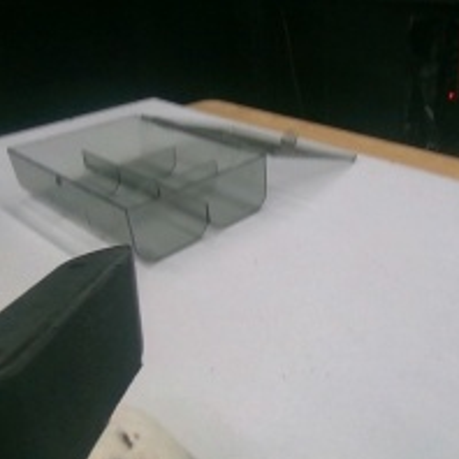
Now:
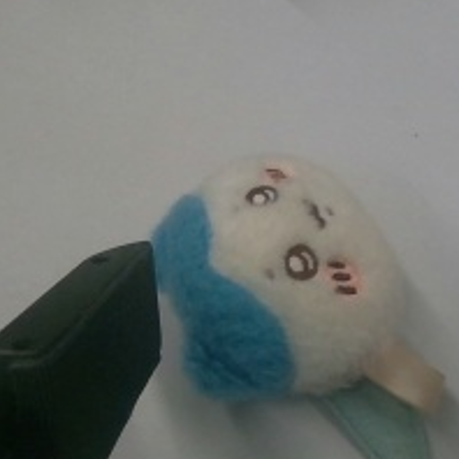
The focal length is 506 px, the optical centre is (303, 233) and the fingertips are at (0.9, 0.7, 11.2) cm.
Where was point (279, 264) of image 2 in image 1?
out of view
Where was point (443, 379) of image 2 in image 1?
out of view
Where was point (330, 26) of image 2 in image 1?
[149, 301]
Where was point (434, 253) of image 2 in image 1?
[226, 449]
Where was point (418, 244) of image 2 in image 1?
[214, 445]
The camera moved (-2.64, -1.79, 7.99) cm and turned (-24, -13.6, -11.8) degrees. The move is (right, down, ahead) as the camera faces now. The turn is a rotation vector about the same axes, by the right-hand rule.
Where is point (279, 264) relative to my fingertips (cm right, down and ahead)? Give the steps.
In image 1: out of view, so can't triangulate
Depth ≈ 10.8 cm
Right of the camera = (x − centre x) × depth ÷ focal length = (279 − 303) × 10.8 ÷ 506 = -0.5 cm
Down from the camera = (y − centre y) × depth ÷ focal length = (264 − 233) × 10.8 ÷ 506 = 0.7 cm
Offset = (right, down, depth) − fingertips = (-0.5, 0.7, 10.8) − (0.9, 0.7, 11.2) = (-1.4, 0.0, -0.4) cm
Between the fingers? yes
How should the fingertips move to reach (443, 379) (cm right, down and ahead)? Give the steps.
In image 1: out of view, so can't triangulate
Depth ≈ 11.8 cm
Right of the camera = (x − centre x) × depth ÷ focal length = (443 − 303) × 11.8 ÷ 506 = 3.3 cm
Down from the camera = (y − centre y) × depth ÷ focal length = (379 − 233) × 11.8 ÷ 506 = 3.4 cm
Offset = (right, down, depth) − fingertips = (3.3, 3.4, 11.8) − (0.9, 0.7, 11.2) = (2.4, 2.7, 0.6) cm
Between the fingers? no
